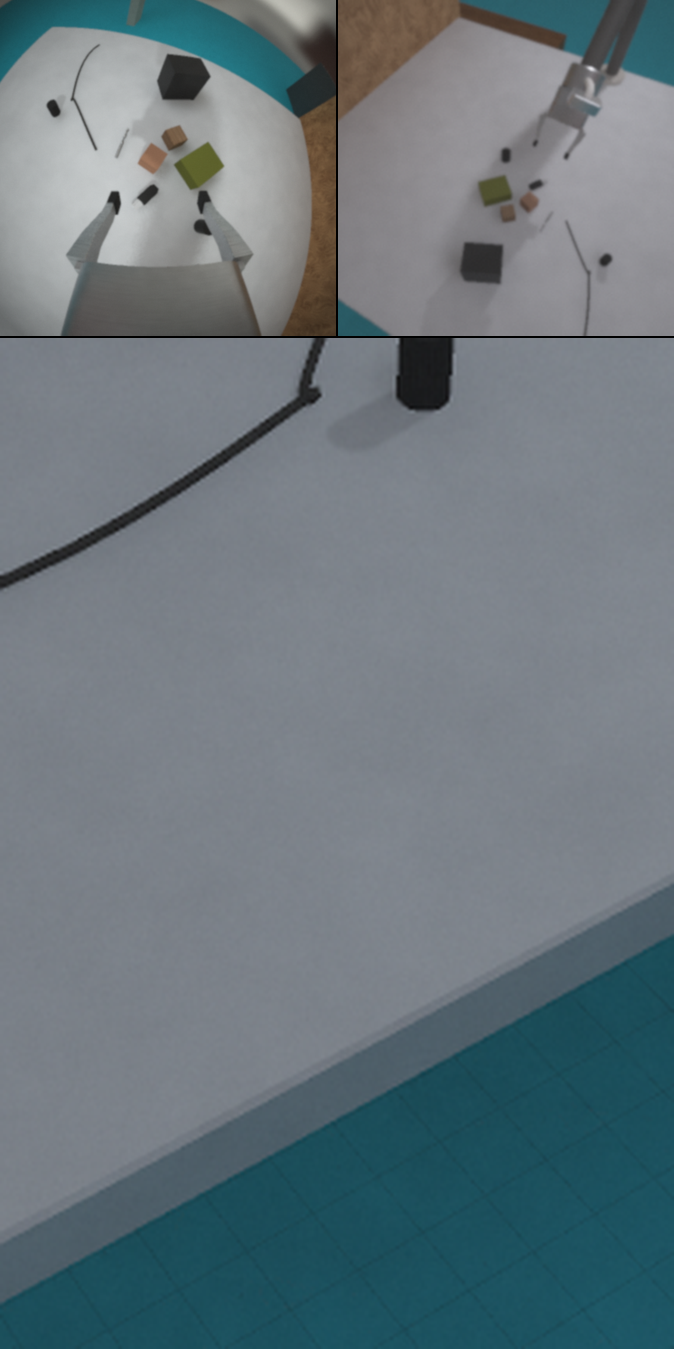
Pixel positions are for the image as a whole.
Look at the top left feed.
The left/right gap between the gripper fingers and the cylinder at (x=201, y=228) measures 0.067 m right.
To bring the tool in line with the block at (x=199, y=166), nudge it right.
From the end effector fingertips to the cap at (x=53, y=107) it is 0.243 m.
The lateral shift required before the jaws line up with the cube at (x=152, y=158) is 0.010 m left.
Distance from the fingertips to the plug at (x=145, y=196): 0.118 m.
